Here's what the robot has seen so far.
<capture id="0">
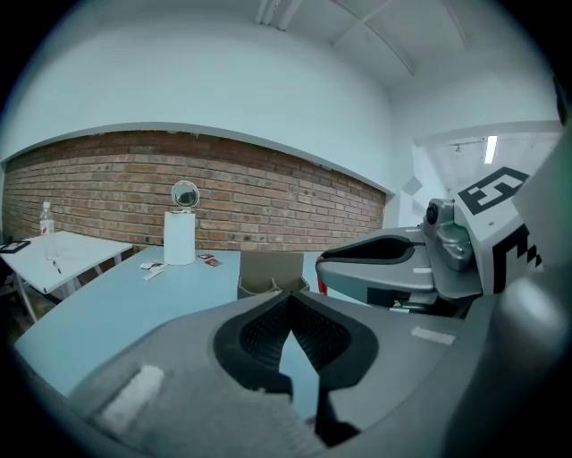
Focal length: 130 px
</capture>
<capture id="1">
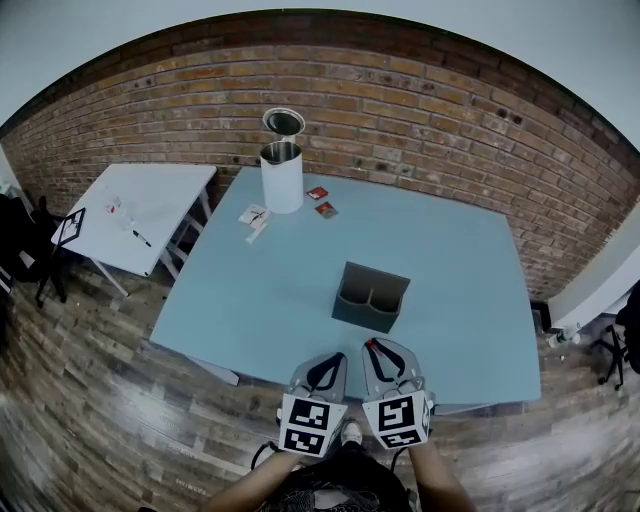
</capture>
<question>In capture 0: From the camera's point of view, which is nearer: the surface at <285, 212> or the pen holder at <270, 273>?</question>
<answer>The pen holder at <270, 273>, it seems.</answer>
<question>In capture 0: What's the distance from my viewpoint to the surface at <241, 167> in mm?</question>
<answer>735 mm.</answer>
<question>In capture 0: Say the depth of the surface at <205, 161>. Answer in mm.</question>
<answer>646 mm, roughly.</answer>
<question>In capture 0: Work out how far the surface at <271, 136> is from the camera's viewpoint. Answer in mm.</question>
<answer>658 mm, roughly.</answer>
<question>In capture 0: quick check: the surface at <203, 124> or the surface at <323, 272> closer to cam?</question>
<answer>The surface at <323, 272>.</answer>
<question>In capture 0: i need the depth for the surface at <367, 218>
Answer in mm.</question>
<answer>1242 mm.</answer>
